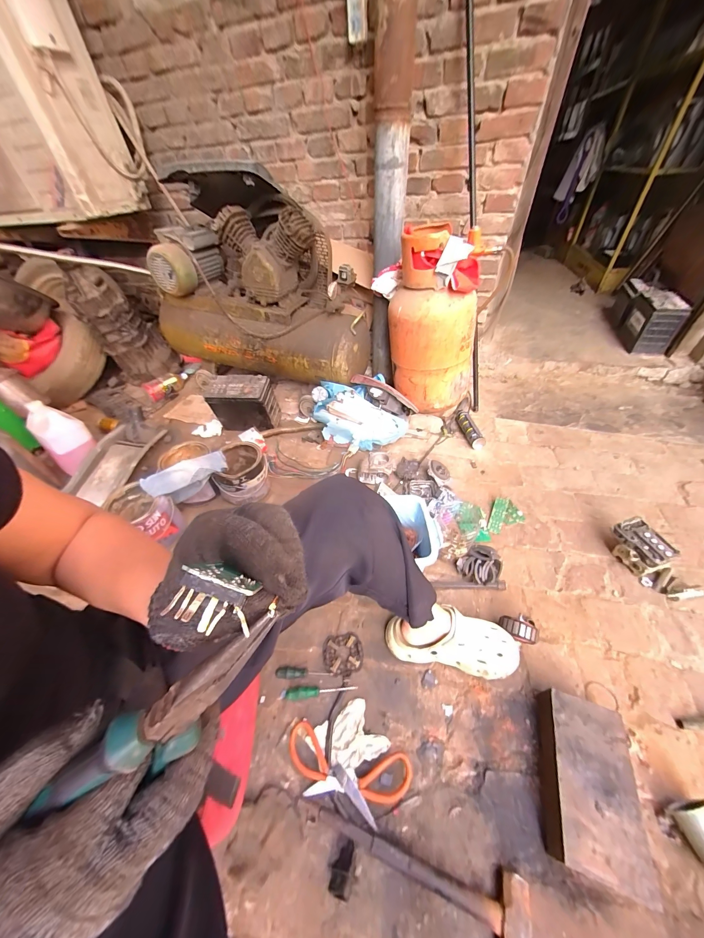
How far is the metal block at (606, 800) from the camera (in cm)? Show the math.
Edge pixels: (539, 693), (661, 910)
Actual size across the line of sight ~ 41.5 cm
Apparent size = sqrt((661 - 539)**2 + (910 - 693)**2) = 249 px
Focal length ~ 300 px
Depth = focal length * actual size / apparent size = 300 * 41.5 / 249 = 50.0 cm
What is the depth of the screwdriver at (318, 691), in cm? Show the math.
Edge pixels: (281, 695), (357, 686)
Actual size across the line of sight ~ 15.9 cm
Apparent size = sqrt((357 - 281)**2 + (695 - 686)**2) = 77 px
Depth = focal length * actual size / apparent size = 300 * 15.9 / 77 = 61.9 cm
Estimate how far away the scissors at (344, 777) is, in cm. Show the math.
Edge pixels: (297, 720), (400, 801)
Actual size across the line of sight ~ 23.4 cm
Apparent size = sqrt((400 - 297)**2 + (801 - 720)**2) = 131 px
Depth = focal length * actual size / apparent size = 300 * 23.4 / 131 = 53.6 cm
